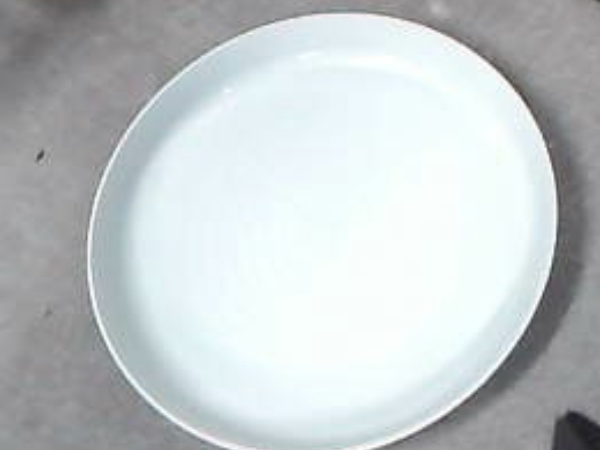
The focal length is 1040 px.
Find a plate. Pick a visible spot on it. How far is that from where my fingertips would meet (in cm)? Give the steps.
Where the fingertips would meet: pixel (264, 449), depth ≈ 12.3 cm
Plate: pixel (321, 225), depth ≈ 41.4 cm
Forward = object depth - fingertip depth = 41.4 - 12.3 = 29.1 cm
Right of the fingertips ≈ 2.5 cm
Down from the fingertips ≈ -2.0 cm
Total distance = √(forward² + right² + down²) = √(29.1² + 2.5² + (-2.0)²) = 29.3 cm
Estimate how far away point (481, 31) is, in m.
0.433
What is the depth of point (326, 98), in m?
0.436
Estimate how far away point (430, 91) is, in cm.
42.1
